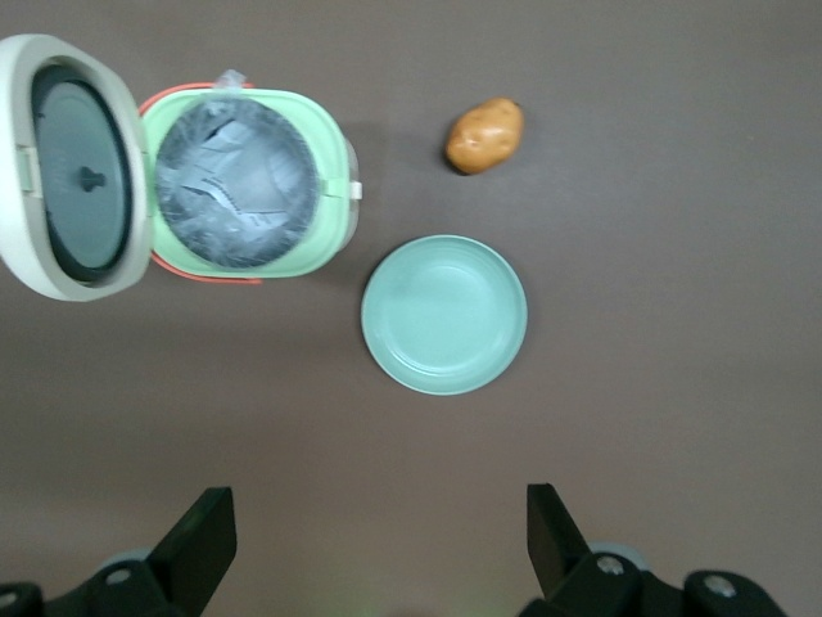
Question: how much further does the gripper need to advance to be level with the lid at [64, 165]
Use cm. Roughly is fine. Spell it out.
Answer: twenty centimetres

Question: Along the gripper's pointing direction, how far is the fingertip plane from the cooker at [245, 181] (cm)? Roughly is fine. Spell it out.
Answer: twenty-nine centimetres

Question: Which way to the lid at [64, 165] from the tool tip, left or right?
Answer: left

